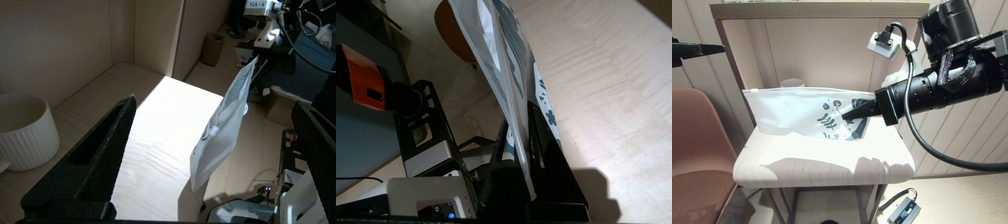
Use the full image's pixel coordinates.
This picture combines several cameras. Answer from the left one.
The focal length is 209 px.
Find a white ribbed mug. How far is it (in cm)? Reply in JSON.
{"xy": [20, 131], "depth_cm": 28.2}
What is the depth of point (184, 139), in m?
0.45
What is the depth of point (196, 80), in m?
1.98
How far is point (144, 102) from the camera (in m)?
0.51
